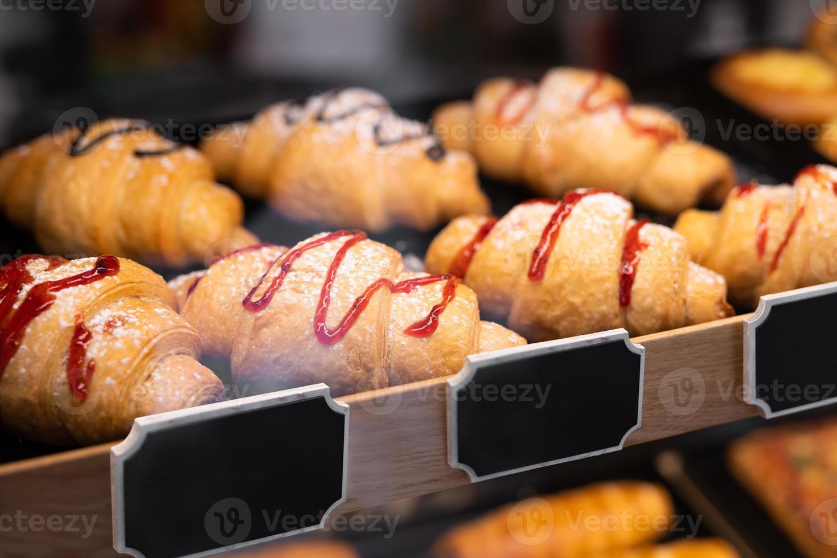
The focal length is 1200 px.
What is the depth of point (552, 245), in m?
0.453
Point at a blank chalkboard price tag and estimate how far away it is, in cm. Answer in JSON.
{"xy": [545, 403], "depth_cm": 42.0}
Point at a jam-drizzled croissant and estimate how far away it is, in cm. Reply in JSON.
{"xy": [334, 316], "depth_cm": 41.4}
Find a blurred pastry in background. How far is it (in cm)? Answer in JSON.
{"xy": [583, 140], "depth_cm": 57.0}
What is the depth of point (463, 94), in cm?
61.4
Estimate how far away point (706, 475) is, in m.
0.654
